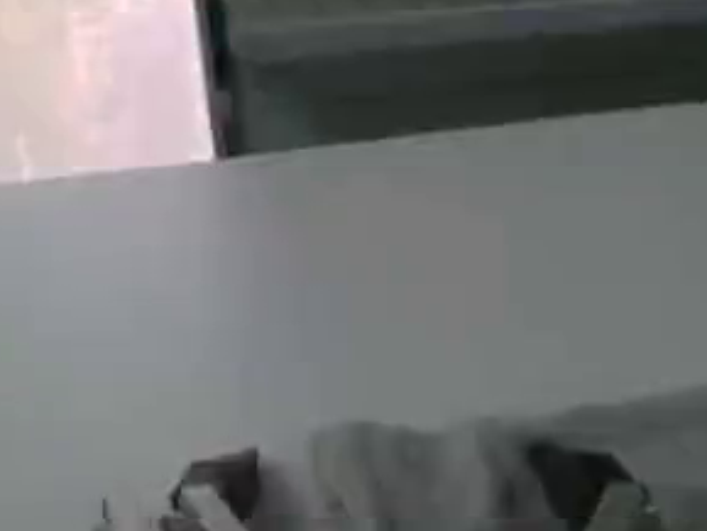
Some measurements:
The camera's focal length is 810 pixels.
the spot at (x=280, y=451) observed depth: 21.9 centimetres
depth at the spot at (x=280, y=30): 86.2 centimetres
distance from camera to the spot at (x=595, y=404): 23.1 centimetres
